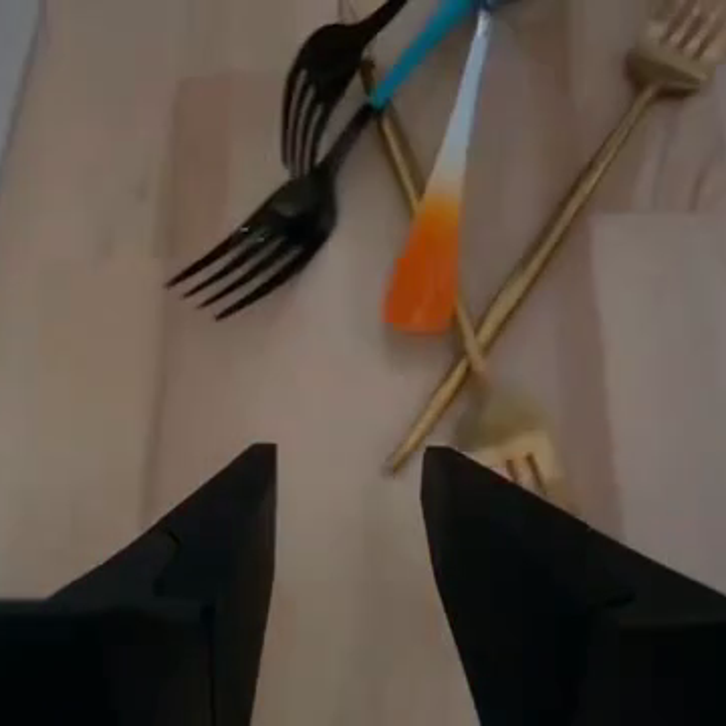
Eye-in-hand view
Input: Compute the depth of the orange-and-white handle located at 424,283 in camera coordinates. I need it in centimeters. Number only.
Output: 19.2
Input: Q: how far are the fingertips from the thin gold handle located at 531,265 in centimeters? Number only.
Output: 12.3
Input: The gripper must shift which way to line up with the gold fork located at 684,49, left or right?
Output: right
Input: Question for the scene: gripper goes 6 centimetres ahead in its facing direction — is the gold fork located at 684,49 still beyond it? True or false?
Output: true
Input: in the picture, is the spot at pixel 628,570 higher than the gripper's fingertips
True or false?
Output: false
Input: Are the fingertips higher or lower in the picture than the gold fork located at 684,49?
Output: lower
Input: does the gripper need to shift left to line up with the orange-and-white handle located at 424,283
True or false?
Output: false
